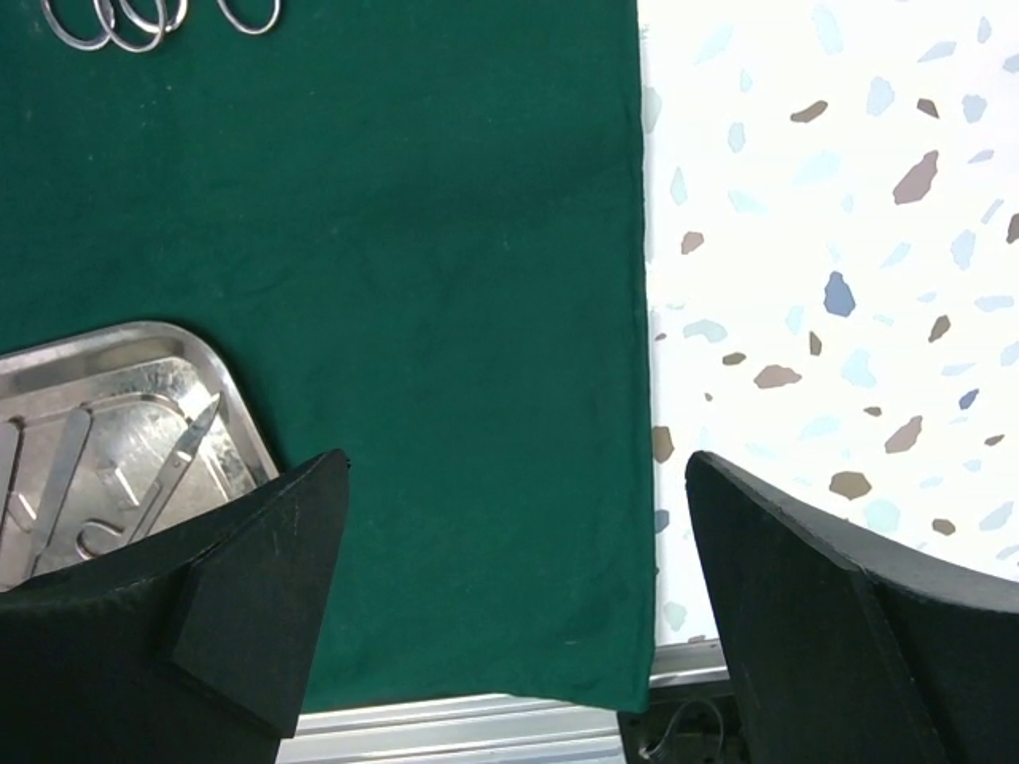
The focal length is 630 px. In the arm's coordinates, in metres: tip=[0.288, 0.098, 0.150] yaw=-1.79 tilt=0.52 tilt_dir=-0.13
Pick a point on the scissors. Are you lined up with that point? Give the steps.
Scissors: pixel (147, 27)
Where the gripper would land: (536, 319)
Gap right in the picture ≈ -0.149 m
Gap up in the picture ≈ 0.117 m
Picture right, in the arm's axes = (cos(yaw), sin(yaw)) = (cos(-1.79), sin(-1.79)) = (-0.217, -0.976)
Picture up, in the arm's axes = (-sin(yaw), cos(yaw)) = (0.976, -0.217)
Move = gap right * picture right + gap up * picture up = -0.149 * (-0.217, -0.976) + 0.117 * (0.976, -0.217) = (0.147, 0.120) m
Goal = tip + move = (0.288, 0.098) + (0.147, 0.120) = (0.435, 0.218) m
Distance to move = sqrt(0.147^2 + 0.120^2) = 0.190 m
Lined up (within 0.02 m)? 0.190 >= 0.02, so no
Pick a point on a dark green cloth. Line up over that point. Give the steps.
Dark green cloth: pixel (379, 198)
Where the gripper would land: (536, 319)
Gap right in the picture ≈ -0.065 m
Gap up in the picture ≈ 0.053 m
Picture right, in the arm's axes = (cos(yaw), sin(yaw)) = (cos(-1.79), sin(-1.79)) = (-0.217, -0.976)
Picture up, in the arm's axes = (-sin(yaw), cos(yaw)) = (0.976, -0.217)
Move = gap right * picture right + gap up * picture up = -0.065 * (-0.217, -0.976) + 0.053 * (0.976, -0.217) = (0.066, 0.052) m
Goal = tip + move = (0.288, 0.098) + (0.066, 0.052) = (0.354, 0.150) m
Distance to move = sqrt(0.066^2 + 0.052^2) = 0.084 m
Lined up already (within 0.02 m)? 0.084 >= 0.02, so no
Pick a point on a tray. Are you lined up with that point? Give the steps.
Tray: pixel (147, 378)
Where the gripper would land: (536, 319)
Gap right in the picture ≈ -0.185 m
Gap up in the picture ≈ -0.029 m
Picture right, in the arm's axes = (cos(yaw), sin(yaw)) = (cos(-1.79), sin(-1.79)) = (-0.217, -0.976)
Picture up, in the arm's axes = (-sin(yaw), cos(yaw)) = (0.976, -0.217)
Move = gap right * picture right + gap up * picture up = -0.185 * (-0.217, -0.976) + (-0.029) * (0.976, -0.217) = (0.012, 0.187) m
Goal = tip + move = (0.288, 0.098) + (0.012, 0.187) = (0.300, 0.285) m
Distance to move = sqrt(0.012^2 + 0.187^2) = 0.187 m
Lined up (within 0.02 m)? 0.187 >= 0.02, so no
